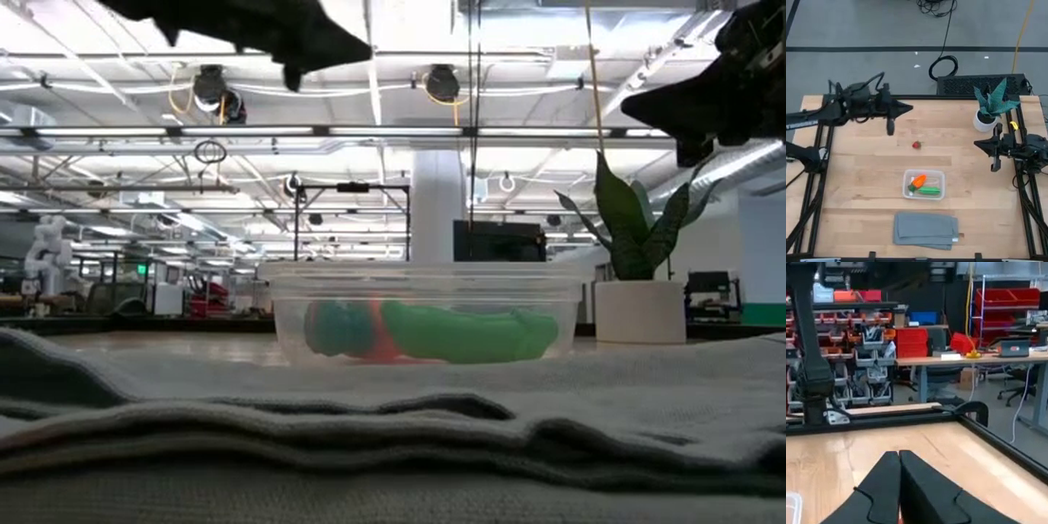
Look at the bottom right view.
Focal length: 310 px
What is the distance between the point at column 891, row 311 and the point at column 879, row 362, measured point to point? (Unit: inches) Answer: 20.3 in.
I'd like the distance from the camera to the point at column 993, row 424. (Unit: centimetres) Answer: 365.0 cm.
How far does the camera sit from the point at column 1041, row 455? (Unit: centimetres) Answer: 286.8 cm.
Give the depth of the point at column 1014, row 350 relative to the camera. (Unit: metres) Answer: 2.960 m.
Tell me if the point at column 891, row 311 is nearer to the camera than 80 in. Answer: No.
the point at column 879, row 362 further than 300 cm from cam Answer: No.
